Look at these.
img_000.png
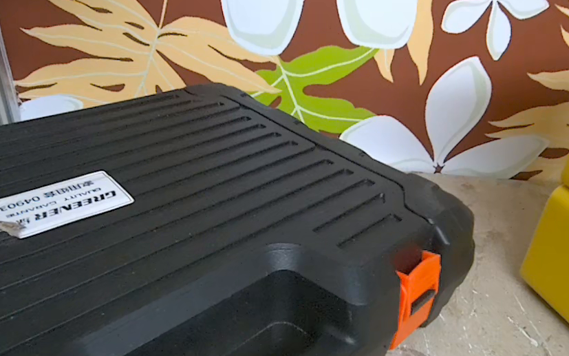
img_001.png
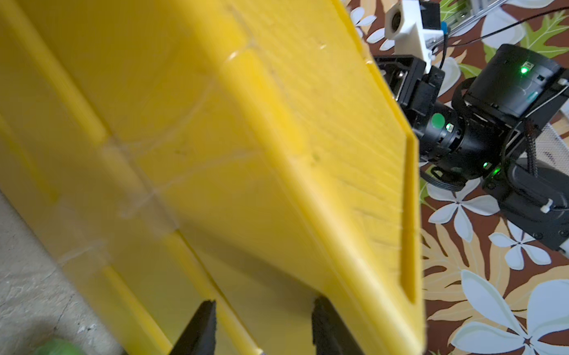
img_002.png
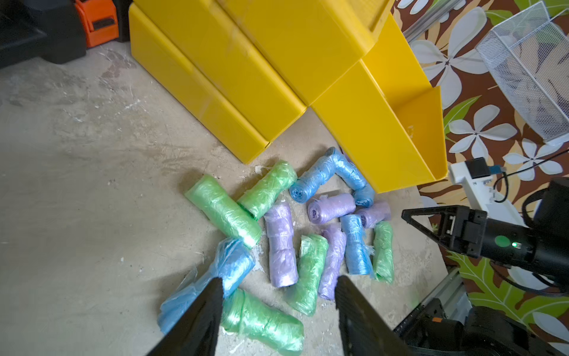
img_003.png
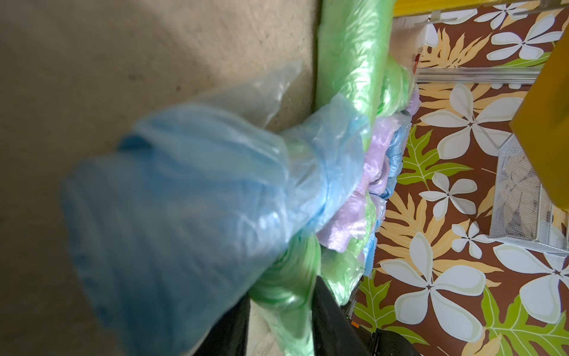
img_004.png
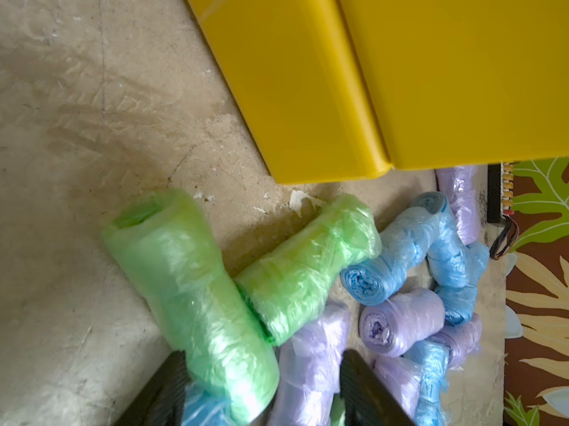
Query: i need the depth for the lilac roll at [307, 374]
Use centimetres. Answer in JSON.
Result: {"estimate_cm": 16.5}
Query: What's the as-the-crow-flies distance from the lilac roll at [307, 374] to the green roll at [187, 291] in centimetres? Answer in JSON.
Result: {"estimate_cm": 9.2}
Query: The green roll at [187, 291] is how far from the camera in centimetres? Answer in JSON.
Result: {"estimate_cm": 11.2}
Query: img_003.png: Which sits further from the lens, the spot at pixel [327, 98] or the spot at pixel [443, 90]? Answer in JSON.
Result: {"estimate": "spot at pixel [443, 90]"}
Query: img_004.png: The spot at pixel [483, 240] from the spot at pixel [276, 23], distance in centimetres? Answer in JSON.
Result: {"estimate_cm": 50.2}
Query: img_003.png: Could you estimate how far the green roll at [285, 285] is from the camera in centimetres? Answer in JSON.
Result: {"estimate_cm": 7.7}
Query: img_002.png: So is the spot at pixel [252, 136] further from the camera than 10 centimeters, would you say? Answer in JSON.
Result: {"estimate": true}
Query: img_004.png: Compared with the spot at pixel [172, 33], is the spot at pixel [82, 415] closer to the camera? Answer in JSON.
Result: {"estimate": true}
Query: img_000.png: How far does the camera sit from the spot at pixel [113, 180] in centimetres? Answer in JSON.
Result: {"estimate_cm": 27.1}
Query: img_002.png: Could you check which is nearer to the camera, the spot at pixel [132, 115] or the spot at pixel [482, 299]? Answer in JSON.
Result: {"estimate": "spot at pixel [132, 115]"}
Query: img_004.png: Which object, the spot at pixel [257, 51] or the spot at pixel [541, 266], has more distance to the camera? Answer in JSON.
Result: {"estimate": "spot at pixel [541, 266]"}
